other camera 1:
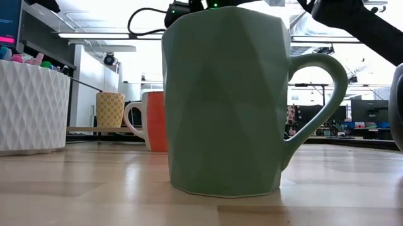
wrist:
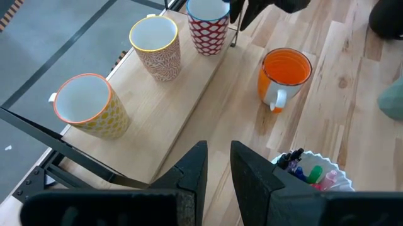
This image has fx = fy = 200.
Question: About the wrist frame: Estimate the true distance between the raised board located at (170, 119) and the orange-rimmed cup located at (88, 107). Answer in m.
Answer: 0.141

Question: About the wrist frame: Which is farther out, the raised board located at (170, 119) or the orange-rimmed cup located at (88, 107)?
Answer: raised board

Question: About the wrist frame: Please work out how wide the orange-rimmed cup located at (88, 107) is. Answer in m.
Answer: 0.081

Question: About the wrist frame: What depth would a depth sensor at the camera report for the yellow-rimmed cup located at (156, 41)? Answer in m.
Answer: 0.392

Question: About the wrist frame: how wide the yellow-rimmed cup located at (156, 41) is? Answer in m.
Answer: 0.078

